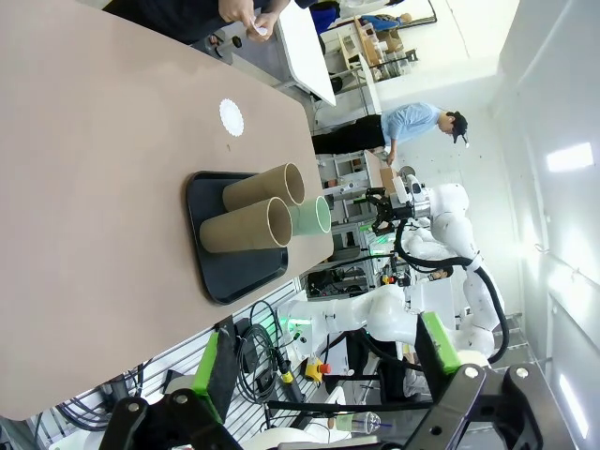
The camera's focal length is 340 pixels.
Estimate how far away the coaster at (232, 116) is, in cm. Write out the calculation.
Actual size ~ 9.8 cm
Opposite edges: (222, 99), (240, 135)
Size in pixels = sqrt((240 - 222)**2 + (135 - 99)**2) = 40 px
Distance from the camera = focal length * actual size / size in pixels = 340 * 9.8 / 40 = 83.3 cm
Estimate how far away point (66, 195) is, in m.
0.373
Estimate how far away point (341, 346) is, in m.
2.450
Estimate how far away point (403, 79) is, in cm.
372.9
